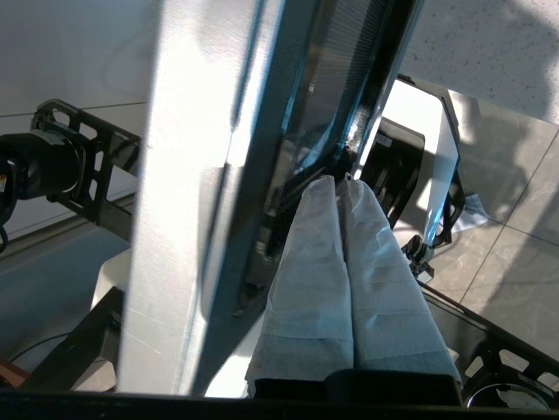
Depth to the spot at [479, 220], please. Report lengths in cm. Reply in plain English. Around 110.2 cm.
So how far away from us is the spot at [485, 396] in this picture, in cm? Reply in plain English. It's 39.1 cm away.
For this image, determine the depth of the spot at [71, 191]. Report lengths in cm. Reply in plain English. 52.5 cm, roughly.
Work out whether the spot at [72, 113] or the spot at [470, 336] is the more distant one. Reply in plain English. The spot at [72, 113] is further.
Guess how far the spot at [544, 224] is from the lens. Report lengths in cm. Reply in plain English. It's roughly 102.9 cm from the lens.
Work out how far the spot at [428, 195] is from the camera's viewpoint. Report lengths in cm. Reply in plain English. Estimated at 90.5 cm.
How far are the spot at [544, 224] and the spot at [71, 191] from each other, in cm? Reply in plain English. I'd say 116.2 cm.
